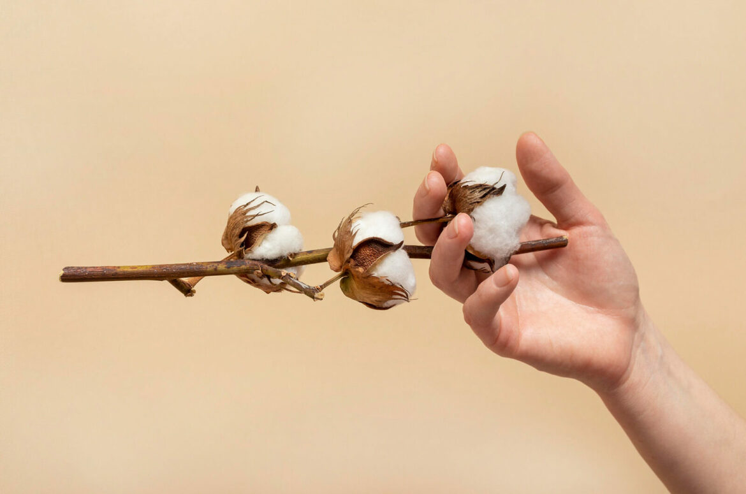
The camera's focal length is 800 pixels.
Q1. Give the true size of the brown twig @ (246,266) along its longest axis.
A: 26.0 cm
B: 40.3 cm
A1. A

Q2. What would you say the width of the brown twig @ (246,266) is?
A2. 0.6 cm

